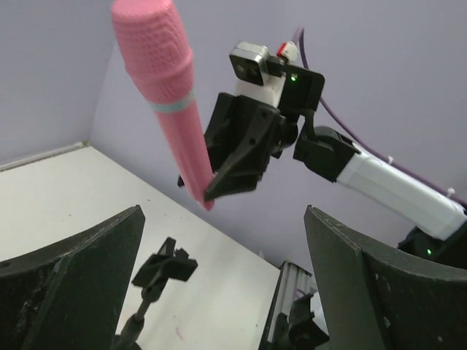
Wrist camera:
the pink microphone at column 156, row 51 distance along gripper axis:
9.5 cm
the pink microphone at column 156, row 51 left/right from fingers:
left 4.3 cm
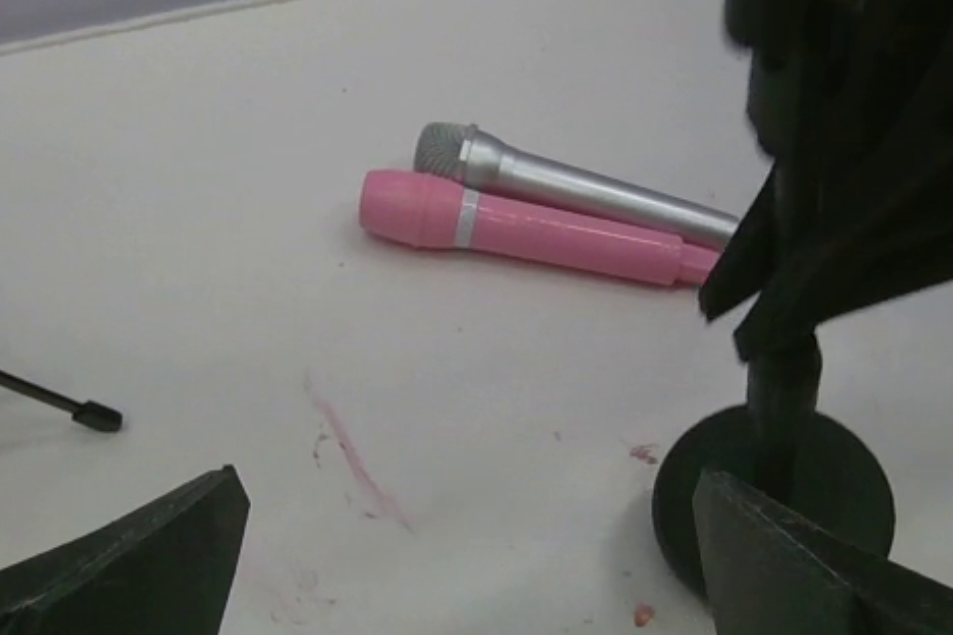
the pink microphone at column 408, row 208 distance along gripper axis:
30.9 cm
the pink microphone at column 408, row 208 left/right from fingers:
left 5.0 cm
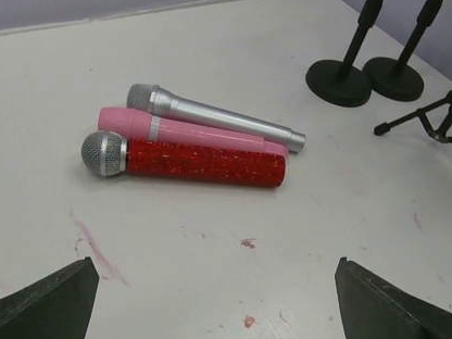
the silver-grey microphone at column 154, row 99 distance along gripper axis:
36.9 cm
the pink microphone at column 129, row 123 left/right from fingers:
left 11.4 cm
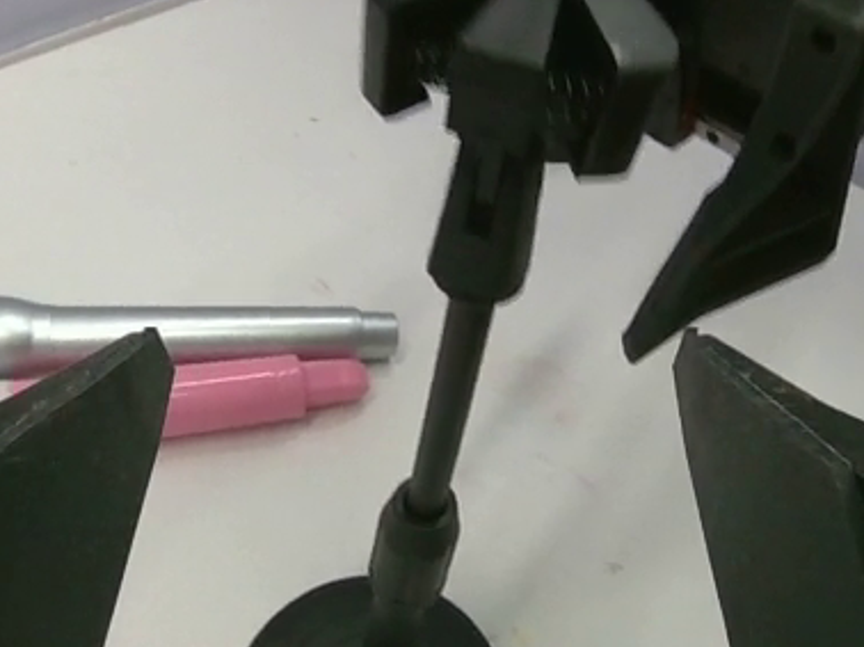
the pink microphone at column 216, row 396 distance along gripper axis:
13.4 cm
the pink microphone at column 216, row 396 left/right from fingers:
left 10.8 cm
